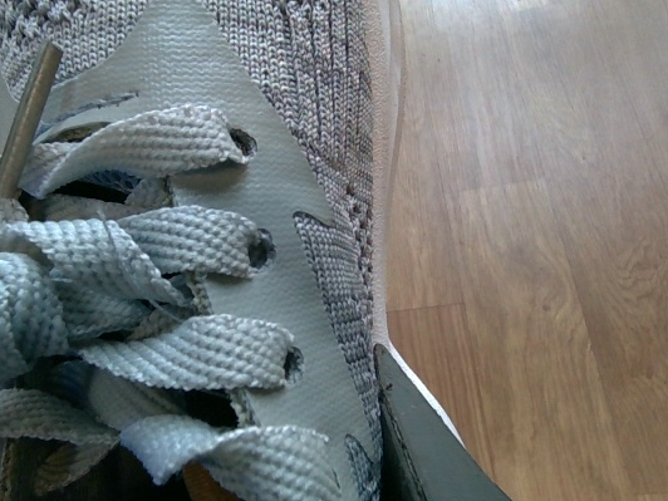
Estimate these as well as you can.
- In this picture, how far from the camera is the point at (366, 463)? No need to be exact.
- approx. 7 cm
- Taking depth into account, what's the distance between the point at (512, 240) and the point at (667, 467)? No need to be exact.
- approx. 24 cm
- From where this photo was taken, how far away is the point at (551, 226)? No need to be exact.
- approx. 52 cm
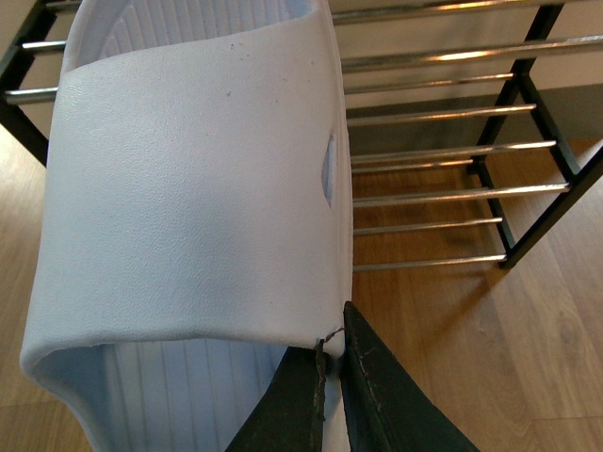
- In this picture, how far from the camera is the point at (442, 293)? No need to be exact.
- approx. 52 cm
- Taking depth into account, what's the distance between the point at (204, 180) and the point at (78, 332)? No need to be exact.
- approx. 4 cm
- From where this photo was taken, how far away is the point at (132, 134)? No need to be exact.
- approx. 8 cm
